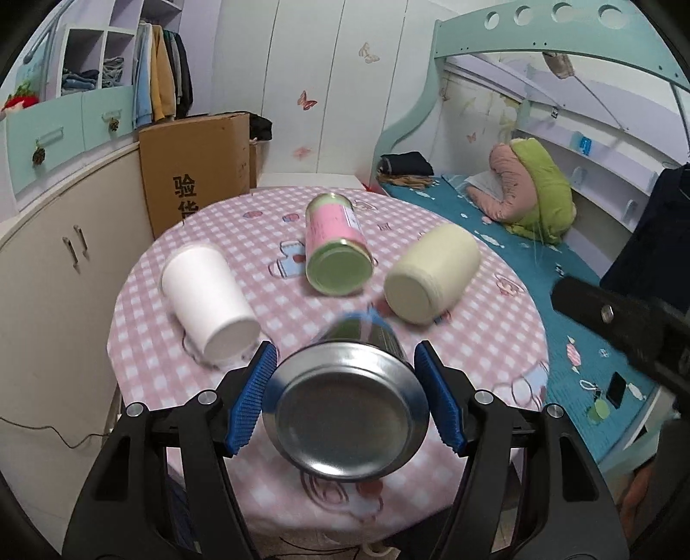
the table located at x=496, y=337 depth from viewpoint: 25cm
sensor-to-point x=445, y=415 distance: 7cm
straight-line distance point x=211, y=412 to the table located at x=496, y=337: 28cm
